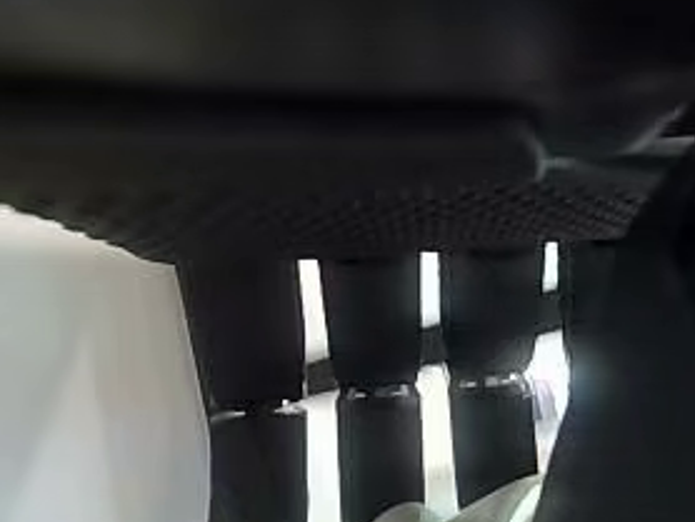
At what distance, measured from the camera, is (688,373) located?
67 mm

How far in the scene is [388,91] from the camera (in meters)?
0.06

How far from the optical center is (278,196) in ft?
0.26

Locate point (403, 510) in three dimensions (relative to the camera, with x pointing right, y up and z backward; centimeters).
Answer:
(0.9, -3.9, -11.6)

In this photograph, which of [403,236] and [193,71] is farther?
[403,236]

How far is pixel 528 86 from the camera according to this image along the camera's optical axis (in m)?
0.06

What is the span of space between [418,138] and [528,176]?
0.51 inches

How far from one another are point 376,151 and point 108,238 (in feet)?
0.12

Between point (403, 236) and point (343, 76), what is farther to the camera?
point (403, 236)

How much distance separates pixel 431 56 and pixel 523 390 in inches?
4.13

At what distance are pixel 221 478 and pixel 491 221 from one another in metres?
0.08

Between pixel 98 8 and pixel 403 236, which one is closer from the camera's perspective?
pixel 98 8

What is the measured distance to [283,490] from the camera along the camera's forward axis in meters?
0.14

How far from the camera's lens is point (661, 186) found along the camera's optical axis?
71 mm

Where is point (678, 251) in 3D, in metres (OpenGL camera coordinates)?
(0.031, 0.001, -0.067)

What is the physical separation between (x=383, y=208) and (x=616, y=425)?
0.111 feet

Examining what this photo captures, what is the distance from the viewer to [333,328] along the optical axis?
0.14 meters

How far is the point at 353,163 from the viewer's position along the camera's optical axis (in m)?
0.07

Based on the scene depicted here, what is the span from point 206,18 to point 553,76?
27 mm

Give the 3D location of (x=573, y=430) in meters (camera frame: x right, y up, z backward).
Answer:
(0.025, -0.019, -0.080)

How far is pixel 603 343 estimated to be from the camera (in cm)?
7.5
